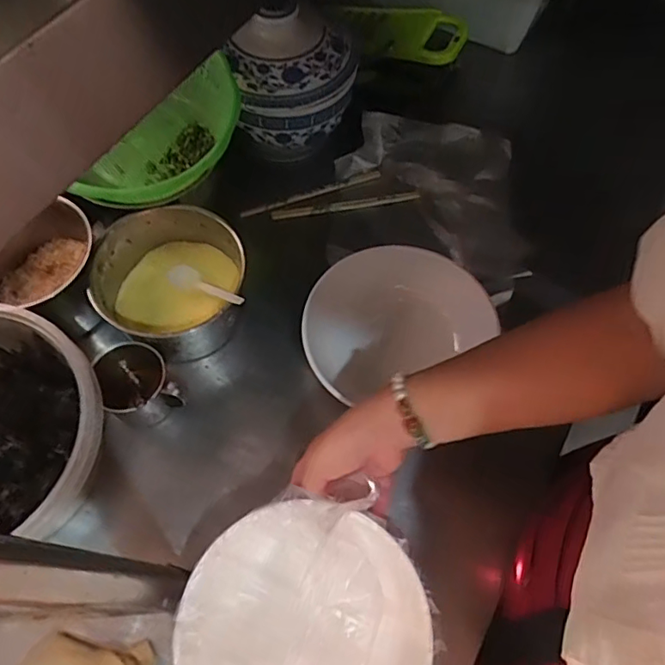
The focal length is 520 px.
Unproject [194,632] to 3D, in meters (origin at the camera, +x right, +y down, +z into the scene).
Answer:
(-0.104, 0.225, 0.394)

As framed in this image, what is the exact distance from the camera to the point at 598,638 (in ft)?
0.804

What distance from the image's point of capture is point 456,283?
0.547m

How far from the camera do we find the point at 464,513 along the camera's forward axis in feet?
1.704

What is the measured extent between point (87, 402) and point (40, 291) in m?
0.203

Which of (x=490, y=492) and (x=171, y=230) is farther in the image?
(x=171, y=230)

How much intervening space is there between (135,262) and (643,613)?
55.5 centimetres

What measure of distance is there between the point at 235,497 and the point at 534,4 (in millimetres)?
766

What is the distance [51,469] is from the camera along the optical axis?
17.93 inches

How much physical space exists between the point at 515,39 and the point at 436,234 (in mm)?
406

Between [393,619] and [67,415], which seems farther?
[67,415]

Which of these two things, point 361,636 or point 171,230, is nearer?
point 361,636

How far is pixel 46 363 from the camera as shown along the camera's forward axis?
19.67 inches

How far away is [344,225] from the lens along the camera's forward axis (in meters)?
0.662

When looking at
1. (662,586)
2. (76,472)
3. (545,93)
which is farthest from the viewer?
(545,93)

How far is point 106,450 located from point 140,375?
0.083m

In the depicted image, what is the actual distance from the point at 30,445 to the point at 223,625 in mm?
229

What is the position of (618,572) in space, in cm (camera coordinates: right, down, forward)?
(13.4, 11.3, 24.7)

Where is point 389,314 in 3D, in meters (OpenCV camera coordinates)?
(0.063, -0.020, 0.580)

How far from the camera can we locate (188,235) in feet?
1.983

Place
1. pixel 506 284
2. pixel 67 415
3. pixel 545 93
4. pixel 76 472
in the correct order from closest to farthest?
pixel 76 472 → pixel 67 415 → pixel 506 284 → pixel 545 93

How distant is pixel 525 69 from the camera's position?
0.884m

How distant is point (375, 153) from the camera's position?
2.301 feet
